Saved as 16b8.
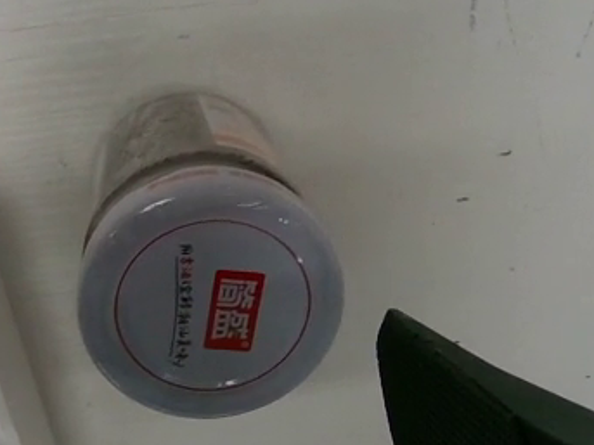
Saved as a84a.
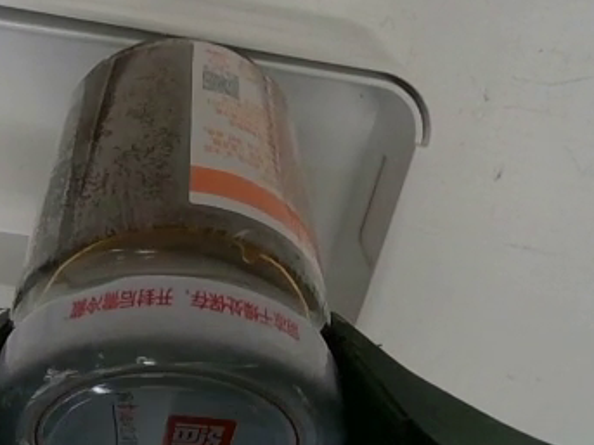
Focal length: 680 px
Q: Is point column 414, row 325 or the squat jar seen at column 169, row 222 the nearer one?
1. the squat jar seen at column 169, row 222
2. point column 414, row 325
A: 1. the squat jar seen at column 169, row 222
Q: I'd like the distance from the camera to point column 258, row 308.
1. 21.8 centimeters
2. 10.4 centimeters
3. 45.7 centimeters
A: 2. 10.4 centimeters
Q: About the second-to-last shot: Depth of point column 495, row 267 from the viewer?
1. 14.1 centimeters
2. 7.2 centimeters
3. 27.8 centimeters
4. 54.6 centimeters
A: 3. 27.8 centimeters
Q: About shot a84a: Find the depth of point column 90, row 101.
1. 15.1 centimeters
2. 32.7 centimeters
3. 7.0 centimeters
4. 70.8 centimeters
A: 1. 15.1 centimeters
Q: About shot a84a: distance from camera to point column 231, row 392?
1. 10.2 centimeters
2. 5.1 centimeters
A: 1. 10.2 centimeters
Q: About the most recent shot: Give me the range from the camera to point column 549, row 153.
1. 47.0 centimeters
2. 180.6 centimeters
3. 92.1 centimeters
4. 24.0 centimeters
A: 4. 24.0 centimeters
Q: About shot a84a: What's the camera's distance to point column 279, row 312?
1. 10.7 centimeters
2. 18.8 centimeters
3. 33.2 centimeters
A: 1. 10.7 centimeters
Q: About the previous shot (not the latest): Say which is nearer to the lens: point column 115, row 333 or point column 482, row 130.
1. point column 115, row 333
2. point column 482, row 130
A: 1. point column 115, row 333
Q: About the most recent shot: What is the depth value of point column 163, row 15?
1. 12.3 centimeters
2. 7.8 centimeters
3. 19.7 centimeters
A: 3. 19.7 centimeters
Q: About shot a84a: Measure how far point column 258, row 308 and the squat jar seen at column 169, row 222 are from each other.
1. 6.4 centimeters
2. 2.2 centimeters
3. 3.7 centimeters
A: 2. 2.2 centimeters
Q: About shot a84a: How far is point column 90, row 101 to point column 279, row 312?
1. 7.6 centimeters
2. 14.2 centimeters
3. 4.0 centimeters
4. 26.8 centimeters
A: 1. 7.6 centimeters
